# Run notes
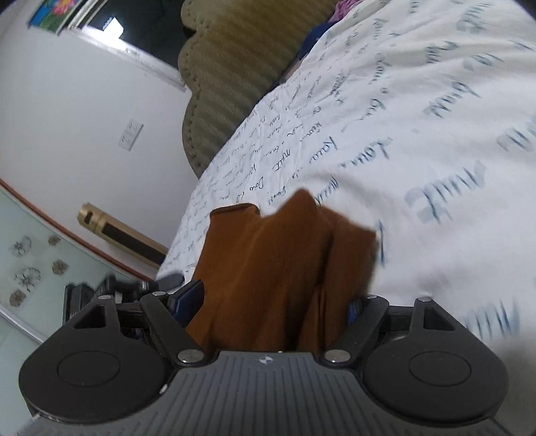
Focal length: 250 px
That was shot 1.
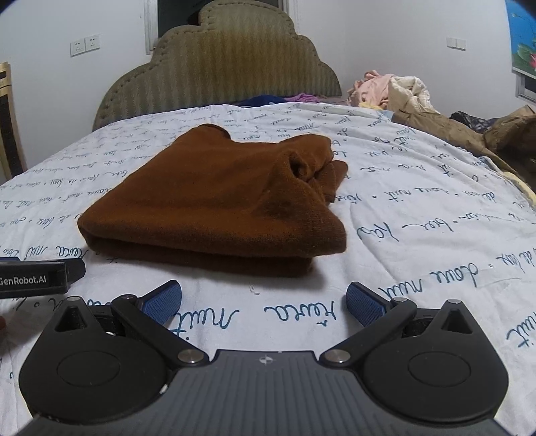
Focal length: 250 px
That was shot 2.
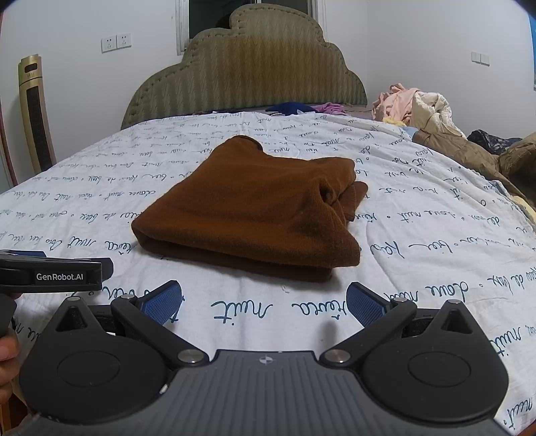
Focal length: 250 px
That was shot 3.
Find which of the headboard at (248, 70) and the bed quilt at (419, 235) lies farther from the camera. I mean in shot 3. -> the headboard
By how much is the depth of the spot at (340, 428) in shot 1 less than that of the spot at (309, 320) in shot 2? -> 9.6 cm
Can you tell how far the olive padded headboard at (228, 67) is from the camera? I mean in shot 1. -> about 115.3 cm
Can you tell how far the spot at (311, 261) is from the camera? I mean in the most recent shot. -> about 18.3 cm
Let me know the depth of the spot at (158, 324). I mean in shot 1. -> about 6.9 cm
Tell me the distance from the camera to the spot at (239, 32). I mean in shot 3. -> about 122.3 cm
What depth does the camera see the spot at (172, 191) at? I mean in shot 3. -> about 26.5 cm
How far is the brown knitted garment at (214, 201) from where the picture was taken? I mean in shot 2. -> about 18.9 cm
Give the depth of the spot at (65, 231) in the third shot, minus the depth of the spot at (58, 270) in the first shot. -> -73.9 cm
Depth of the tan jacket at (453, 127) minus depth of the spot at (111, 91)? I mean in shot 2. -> about -59.2 cm
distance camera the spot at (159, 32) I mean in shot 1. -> about 108.1 cm
